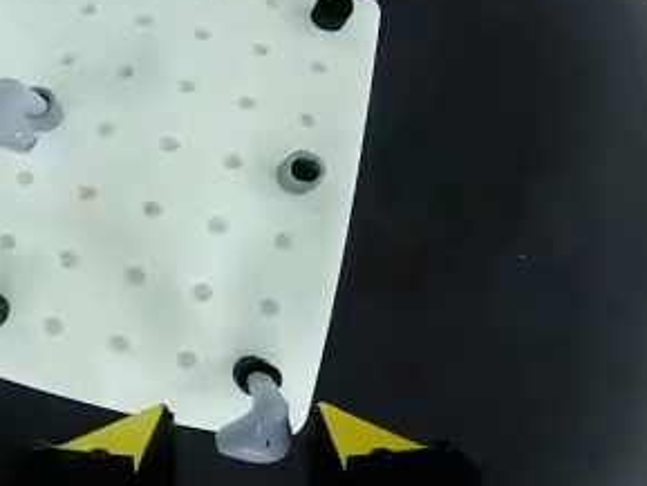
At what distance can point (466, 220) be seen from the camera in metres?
0.169

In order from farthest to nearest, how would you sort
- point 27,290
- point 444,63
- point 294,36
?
point 444,63
point 294,36
point 27,290

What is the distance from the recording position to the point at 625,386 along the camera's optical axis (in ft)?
0.645

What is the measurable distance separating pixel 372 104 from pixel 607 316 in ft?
0.484

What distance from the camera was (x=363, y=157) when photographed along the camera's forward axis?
0.157 metres

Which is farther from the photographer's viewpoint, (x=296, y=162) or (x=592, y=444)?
(x=592, y=444)

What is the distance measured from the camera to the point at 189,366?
0.128 meters

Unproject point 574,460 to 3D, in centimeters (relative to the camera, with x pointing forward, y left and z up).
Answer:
(18.1, -12.0, -9.9)

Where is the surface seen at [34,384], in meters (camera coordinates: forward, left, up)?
(0.113, 0.081, -0.041)

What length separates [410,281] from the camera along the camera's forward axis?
15.9 centimetres

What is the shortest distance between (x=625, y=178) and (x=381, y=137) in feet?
0.478

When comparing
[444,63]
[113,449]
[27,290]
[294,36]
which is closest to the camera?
[113,449]

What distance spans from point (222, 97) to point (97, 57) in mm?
43

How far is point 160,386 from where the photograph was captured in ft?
0.410

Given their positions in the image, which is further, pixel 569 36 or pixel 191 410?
pixel 569 36

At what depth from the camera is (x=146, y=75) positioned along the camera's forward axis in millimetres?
132

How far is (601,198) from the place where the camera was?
198 millimetres

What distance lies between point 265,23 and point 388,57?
4.8 cm

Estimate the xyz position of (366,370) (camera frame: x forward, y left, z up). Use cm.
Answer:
(15.1, -1.4, -4.1)

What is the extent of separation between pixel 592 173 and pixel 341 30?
135mm

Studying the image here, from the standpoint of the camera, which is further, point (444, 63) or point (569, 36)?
point (569, 36)

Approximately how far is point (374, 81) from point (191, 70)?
0.065 meters

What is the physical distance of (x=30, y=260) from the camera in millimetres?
116
